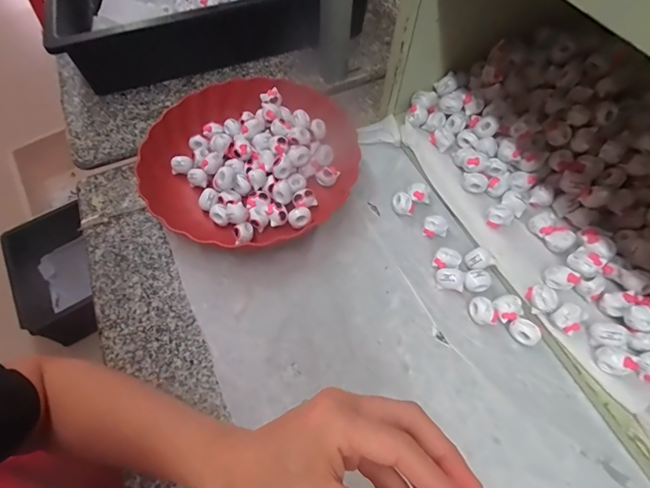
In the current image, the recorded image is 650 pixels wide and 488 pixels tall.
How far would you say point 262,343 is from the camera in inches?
13.94

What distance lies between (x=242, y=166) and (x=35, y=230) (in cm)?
111.9

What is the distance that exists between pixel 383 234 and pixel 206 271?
0.654 feet

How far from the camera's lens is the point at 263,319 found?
1.205 ft

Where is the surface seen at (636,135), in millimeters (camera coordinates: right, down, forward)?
(308, -108, 400)

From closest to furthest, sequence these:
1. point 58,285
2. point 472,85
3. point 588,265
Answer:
point 588,265, point 472,85, point 58,285

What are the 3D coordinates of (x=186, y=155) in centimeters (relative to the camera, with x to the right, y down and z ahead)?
(-17.8, -11.4, 46.0)

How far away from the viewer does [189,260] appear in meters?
0.398

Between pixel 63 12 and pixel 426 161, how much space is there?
0.605m

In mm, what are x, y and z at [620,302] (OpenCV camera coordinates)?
(258, 52, 352)

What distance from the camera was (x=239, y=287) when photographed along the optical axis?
1.269 feet

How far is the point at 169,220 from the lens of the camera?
0.392 m

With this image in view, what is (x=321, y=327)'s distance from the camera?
36.5 cm

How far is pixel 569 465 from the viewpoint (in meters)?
0.317

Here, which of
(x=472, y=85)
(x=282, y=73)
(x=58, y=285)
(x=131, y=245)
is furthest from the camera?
(x=58, y=285)

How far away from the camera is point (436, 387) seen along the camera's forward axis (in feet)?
1.124

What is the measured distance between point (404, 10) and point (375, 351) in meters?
0.333

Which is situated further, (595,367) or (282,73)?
(282,73)

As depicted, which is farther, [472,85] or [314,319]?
[472,85]

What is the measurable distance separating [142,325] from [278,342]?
0.141m

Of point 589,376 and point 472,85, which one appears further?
point 472,85

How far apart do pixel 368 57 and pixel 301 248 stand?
34.0 centimetres

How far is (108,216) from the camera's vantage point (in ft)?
1.399
